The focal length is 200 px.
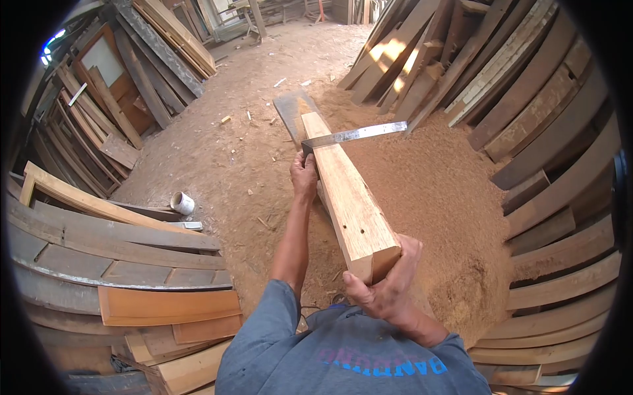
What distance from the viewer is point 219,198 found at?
1.67 metres

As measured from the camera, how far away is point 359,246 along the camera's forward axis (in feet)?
0.82

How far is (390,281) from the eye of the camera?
9.76 inches

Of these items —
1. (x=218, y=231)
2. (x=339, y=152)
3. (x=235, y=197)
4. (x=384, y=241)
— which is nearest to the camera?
(x=384, y=241)

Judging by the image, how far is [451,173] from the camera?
3.107 ft

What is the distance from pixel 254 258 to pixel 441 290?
128.1cm

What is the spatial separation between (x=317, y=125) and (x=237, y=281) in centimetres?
126.7

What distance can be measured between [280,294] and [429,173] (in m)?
1.07

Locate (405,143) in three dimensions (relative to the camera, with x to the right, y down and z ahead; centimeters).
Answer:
(58.0, -37.5, 120.9)

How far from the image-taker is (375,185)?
1.33m

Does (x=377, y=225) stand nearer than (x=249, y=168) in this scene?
Yes

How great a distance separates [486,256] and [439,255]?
0.27 metres

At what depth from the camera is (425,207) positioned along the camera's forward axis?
1008 mm

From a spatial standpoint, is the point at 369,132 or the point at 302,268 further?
the point at 369,132

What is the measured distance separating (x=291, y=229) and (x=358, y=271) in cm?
24.5

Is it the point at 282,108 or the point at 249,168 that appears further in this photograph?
the point at 249,168

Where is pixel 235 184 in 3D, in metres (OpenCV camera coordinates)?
(-0.734, -0.150, 1.740)

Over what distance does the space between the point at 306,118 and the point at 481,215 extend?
0.96 metres

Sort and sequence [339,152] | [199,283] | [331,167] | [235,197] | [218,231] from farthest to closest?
[235,197], [218,231], [199,283], [339,152], [331,167]

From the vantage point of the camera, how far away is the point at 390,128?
51.3 cm

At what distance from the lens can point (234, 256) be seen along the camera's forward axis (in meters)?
1.46

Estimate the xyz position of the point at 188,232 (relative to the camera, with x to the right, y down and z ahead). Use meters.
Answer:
(-0.945, 0.233, 1.275)

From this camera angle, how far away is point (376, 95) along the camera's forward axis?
1453 millimetres
